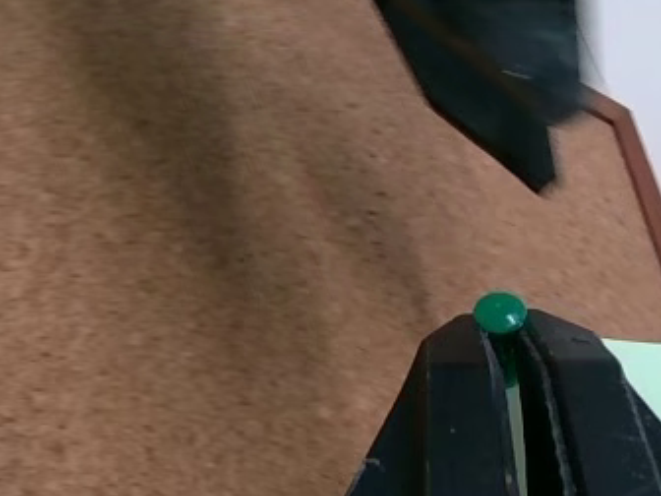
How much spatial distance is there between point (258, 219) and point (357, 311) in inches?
1.30

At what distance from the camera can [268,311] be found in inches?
7.01

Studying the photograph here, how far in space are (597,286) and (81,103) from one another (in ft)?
0.57

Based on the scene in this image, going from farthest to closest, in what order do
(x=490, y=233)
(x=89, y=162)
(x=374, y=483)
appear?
(x=490, y=233) → (x=89, y=162) → (x=374, y=483)

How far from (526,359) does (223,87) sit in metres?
0.15

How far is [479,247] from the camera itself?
0.23 meters

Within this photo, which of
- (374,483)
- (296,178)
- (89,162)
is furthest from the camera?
(296,178)

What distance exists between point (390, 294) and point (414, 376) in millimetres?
120

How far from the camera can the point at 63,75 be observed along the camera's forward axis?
0.622 feet

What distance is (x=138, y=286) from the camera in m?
0.16

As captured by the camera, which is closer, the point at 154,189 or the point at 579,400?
the point at 579,400

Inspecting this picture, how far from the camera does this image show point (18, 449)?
13.5 centimetres

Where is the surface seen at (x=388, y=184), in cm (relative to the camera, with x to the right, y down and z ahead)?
(1.7, -1.9, 22.8)

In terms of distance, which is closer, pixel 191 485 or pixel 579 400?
pixel 579 400

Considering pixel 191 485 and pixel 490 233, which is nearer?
pixel 191 485

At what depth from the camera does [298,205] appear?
0.20 m

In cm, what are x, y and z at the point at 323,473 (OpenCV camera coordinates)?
(-0.1, 4.7, 16.1)

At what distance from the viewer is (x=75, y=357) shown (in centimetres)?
14.9

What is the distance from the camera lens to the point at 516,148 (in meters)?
0.13

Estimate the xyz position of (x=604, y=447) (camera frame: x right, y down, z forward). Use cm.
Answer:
(2.4, 1.8, 6.6)

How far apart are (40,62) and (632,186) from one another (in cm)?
24.5

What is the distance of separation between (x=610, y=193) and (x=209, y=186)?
0.617 feet

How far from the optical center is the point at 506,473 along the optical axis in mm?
65
